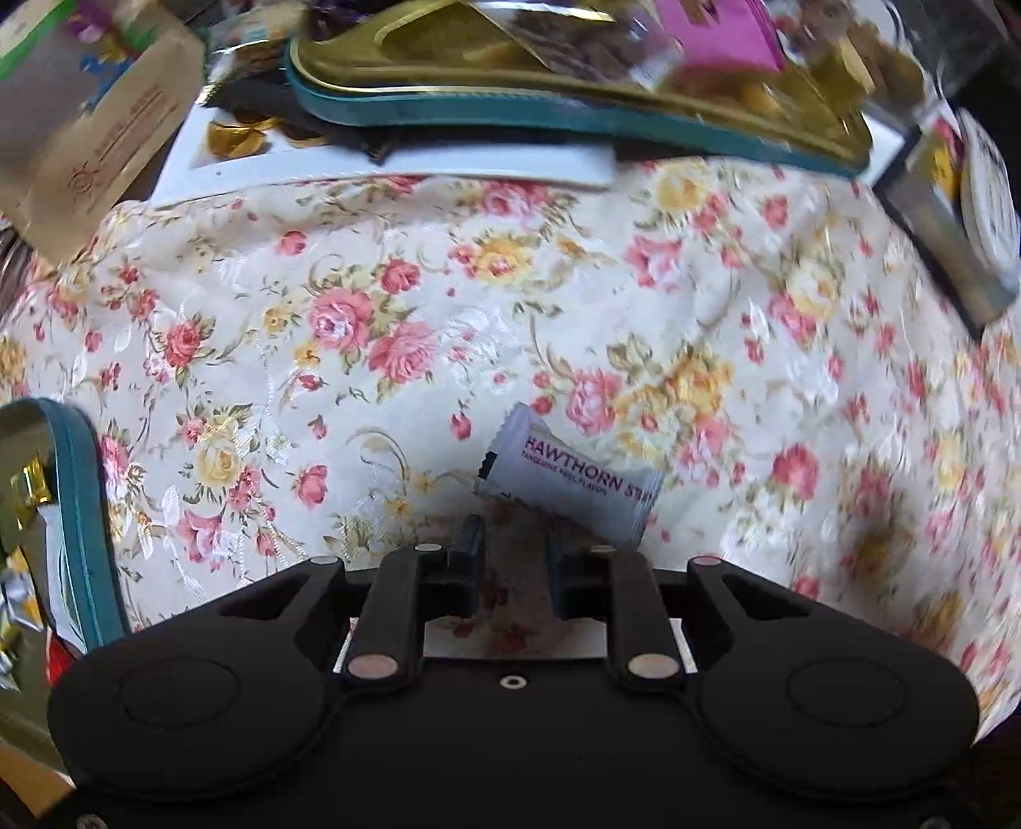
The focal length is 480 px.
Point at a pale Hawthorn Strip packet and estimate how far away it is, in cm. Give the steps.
Pixel: (529, 467)
Endpoints: (491, 445), (650, 508)
Size in the image = sqrt((650 - 491)**2 + (508 - 445)**2) = 171 px
True size ~ 6.3 cm
Distance from the camera = focal length * true size / size in the image = 480 * 6.3 / 171 = 17.7 cm
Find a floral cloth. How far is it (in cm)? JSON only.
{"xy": [295, 370], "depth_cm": 17.1}
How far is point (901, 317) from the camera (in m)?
0.179
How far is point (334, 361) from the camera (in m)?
0.173
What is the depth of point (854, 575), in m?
0.166
